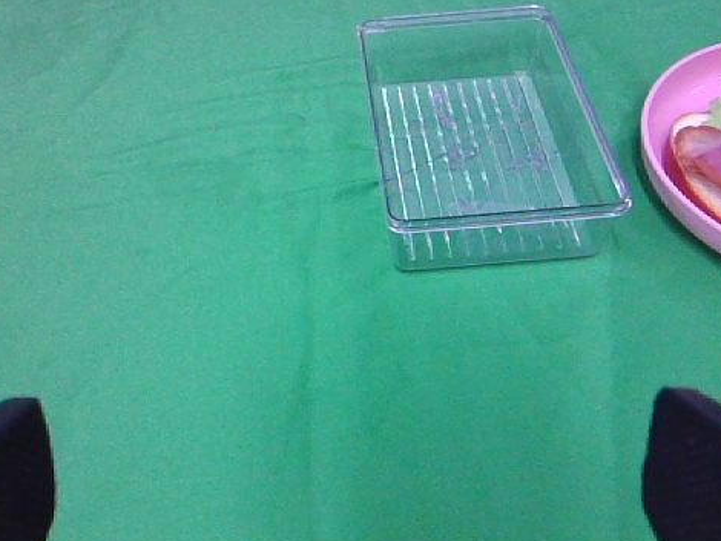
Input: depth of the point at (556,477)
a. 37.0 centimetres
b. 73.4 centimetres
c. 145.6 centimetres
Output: a
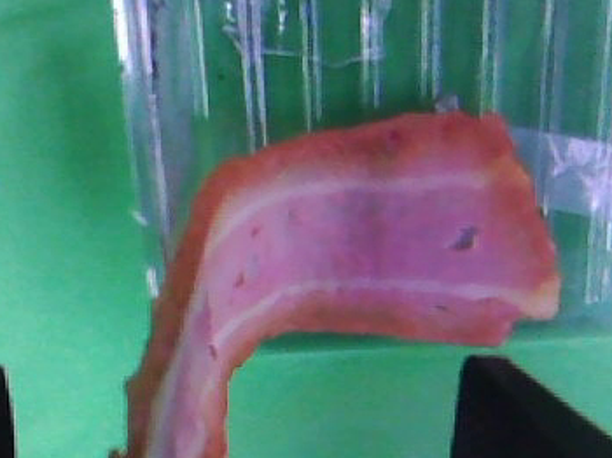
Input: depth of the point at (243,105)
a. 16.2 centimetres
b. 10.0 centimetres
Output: a
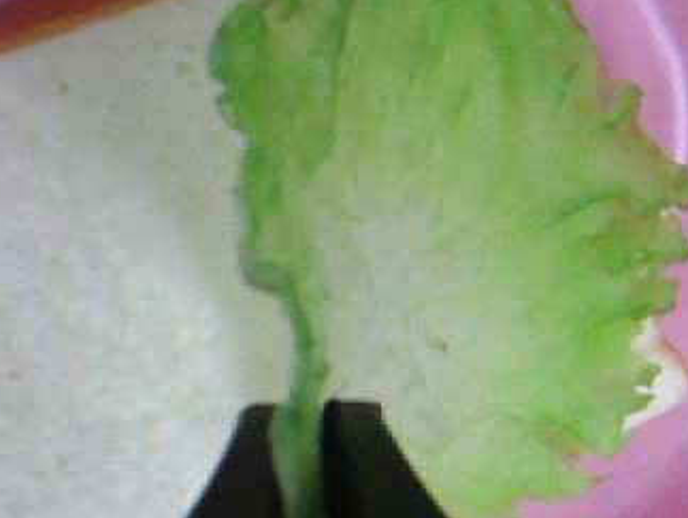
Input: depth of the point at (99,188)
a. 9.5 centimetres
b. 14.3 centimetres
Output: b
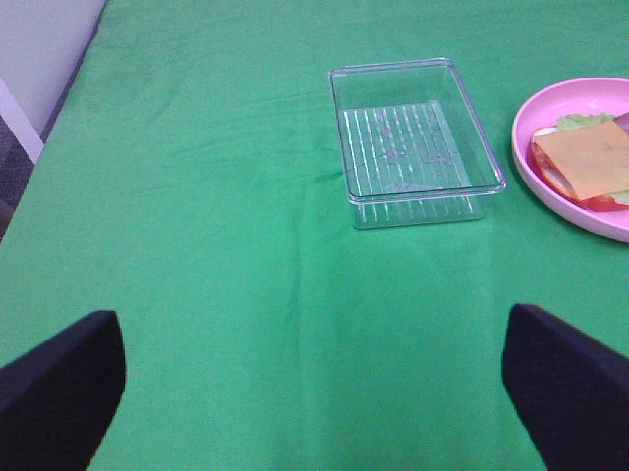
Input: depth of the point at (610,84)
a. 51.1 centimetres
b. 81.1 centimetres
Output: a
